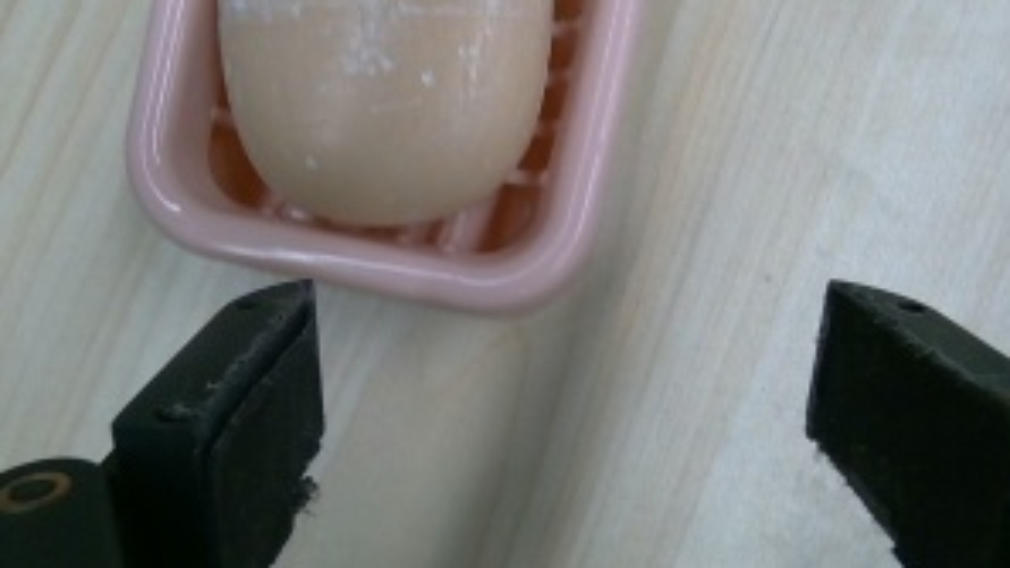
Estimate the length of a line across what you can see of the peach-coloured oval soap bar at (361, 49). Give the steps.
Actual span ≈ 5.2 cm
Edges: (222, 49), (545, 49)
Apparent span = 545 − 222 = 323 px
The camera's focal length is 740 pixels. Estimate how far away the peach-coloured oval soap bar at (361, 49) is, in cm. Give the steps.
Depth = focal length × actual span / apparent span = 740 × 5.2 / 323 = 11.9 cm
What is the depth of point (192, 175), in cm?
13.5
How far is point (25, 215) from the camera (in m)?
0.16
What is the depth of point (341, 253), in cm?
12.8
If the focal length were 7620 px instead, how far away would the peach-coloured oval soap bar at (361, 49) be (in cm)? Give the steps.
Depth = focal length × actual span / apparent span = 7620 × 5.2 / 323 = 122.7 cm
